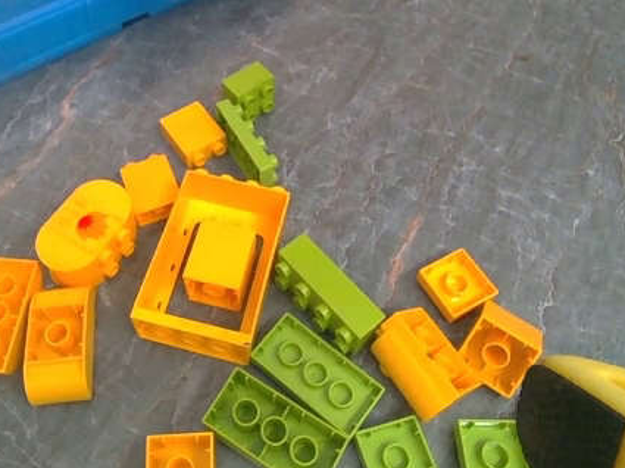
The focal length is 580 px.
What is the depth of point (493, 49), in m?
0.452
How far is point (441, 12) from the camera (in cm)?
47.9
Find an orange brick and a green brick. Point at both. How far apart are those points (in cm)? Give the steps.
Orange brick: pixel (502, 348), depth ≈ 30.1 cm
Green brick: pixel (255, 418), depth ≈ 27.7 cm
Offset in the image plane ≈ 13.3 cm
Depth offset = 30.1 − 27.7 = 2.4 cm
Total distance = √(offset in the image plane² + depth offset²) = √(13.3² + 2.4²) = 13.5 cm
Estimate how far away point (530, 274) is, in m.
0.339
